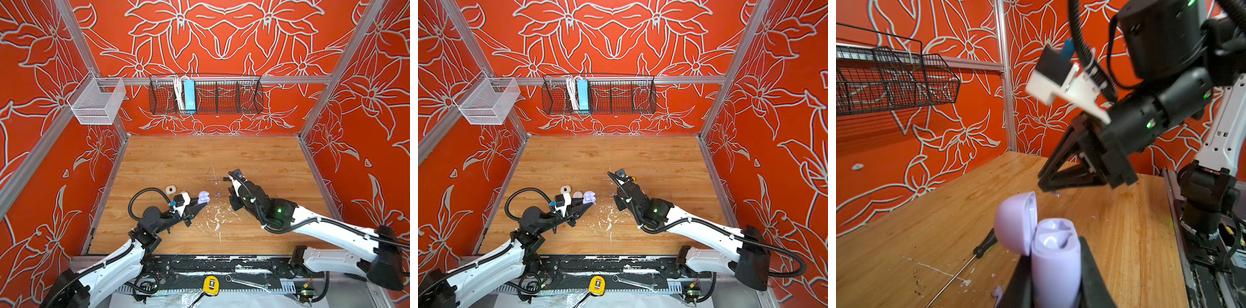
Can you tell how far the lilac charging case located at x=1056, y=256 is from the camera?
I'd estimate 6.3 centimeters.
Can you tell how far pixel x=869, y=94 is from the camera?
I'd estimate 47.5 centimeters.
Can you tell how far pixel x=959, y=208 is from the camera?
I'd estimate 51.8 centimeters.
